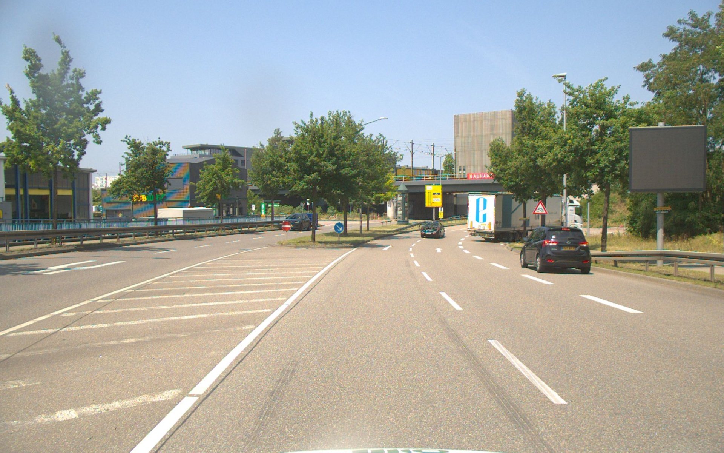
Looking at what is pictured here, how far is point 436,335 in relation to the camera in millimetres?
8559

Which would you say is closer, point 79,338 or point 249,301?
point 79,338

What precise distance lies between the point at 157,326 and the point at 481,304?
6.31 m

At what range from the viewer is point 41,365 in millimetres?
6427

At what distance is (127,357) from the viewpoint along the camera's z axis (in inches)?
268

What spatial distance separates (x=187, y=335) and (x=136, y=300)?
3.96 metres

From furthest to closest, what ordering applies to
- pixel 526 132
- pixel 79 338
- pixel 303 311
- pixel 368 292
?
1. pixel 526 132
2. pixel 368 292
3. pixel 303 311
4. pixel 79 338

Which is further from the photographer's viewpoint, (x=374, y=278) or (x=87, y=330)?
(x=374, y=278)

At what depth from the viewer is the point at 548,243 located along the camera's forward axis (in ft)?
67.5

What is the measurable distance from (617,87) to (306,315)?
19350 millimetres

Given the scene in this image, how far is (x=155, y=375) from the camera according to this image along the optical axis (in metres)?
6.03

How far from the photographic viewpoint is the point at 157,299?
1183 centimetres

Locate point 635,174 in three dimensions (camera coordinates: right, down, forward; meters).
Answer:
(9.34, -1.60, 21.24)

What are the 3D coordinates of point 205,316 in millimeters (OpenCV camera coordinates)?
(-2620, 1439, 9810)

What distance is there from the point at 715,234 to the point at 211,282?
32.3m

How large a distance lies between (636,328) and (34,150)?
1011 inches

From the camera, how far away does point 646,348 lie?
7.88m

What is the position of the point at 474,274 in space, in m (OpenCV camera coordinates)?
(3.48, 1.60, 19.84)

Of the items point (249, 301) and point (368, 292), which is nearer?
point (249, 301)

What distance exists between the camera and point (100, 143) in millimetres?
25894

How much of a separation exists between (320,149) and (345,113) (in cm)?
1464

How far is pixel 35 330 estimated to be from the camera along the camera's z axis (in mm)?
8388

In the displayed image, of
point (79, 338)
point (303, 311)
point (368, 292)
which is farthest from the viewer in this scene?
point (368, 292)
